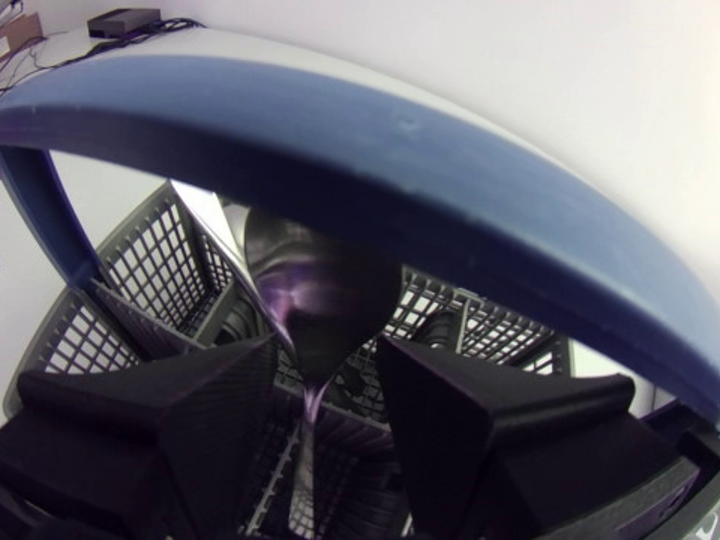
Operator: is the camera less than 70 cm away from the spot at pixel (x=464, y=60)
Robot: yes
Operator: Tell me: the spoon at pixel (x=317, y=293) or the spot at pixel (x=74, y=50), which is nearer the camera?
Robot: the spoon at pixel (x=317, y=293)
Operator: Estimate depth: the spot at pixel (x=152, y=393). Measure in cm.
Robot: around 5.4 cm
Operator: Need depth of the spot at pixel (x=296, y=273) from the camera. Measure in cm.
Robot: around 10.6 cm
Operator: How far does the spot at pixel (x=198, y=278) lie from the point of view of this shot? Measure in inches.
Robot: around 8.4 in
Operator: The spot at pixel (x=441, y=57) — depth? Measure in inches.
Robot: around 19.2 in
